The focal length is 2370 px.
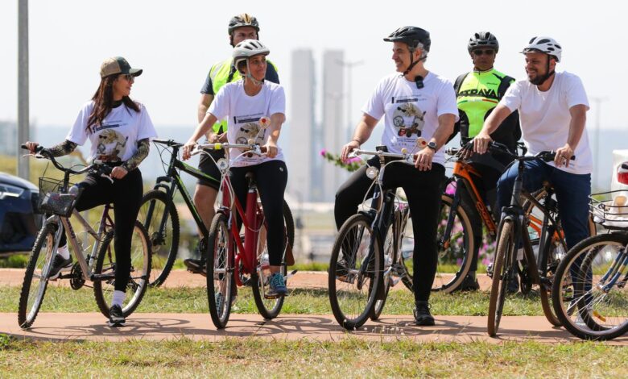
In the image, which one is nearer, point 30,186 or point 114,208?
point 114,208

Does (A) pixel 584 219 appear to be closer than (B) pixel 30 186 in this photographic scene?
Yes

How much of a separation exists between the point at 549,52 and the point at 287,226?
4514mm

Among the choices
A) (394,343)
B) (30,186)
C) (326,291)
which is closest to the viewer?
(394,343)

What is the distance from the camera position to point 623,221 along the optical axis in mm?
15000

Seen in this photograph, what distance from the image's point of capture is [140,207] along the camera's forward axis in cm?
1773

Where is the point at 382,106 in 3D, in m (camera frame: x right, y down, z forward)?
(0.48, -0.58, 16.64)

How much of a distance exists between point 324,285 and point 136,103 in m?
5.63

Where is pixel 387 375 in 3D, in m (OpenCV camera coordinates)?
(0.40, 1.01, 12.84)

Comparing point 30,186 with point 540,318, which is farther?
point 30,186

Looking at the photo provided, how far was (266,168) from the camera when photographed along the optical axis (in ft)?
54.6

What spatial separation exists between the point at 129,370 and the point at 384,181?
3604 mm

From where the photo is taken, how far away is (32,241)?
25281mm

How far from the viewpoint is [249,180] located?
16.8 metres

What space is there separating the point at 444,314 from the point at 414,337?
2.98 metres

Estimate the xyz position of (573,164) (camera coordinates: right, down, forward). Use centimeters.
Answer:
(174, -17, 1588)

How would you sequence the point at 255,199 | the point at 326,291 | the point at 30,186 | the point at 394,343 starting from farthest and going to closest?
the point at 30,186, the point at 326,291, the point at 255,199, the point at 394,343

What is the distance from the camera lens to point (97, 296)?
1680 cm

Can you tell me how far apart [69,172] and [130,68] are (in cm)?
93

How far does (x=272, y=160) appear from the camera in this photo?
1670 cm

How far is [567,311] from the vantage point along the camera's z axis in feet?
49.9

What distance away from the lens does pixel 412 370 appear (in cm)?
1297

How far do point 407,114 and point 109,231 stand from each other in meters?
2.36
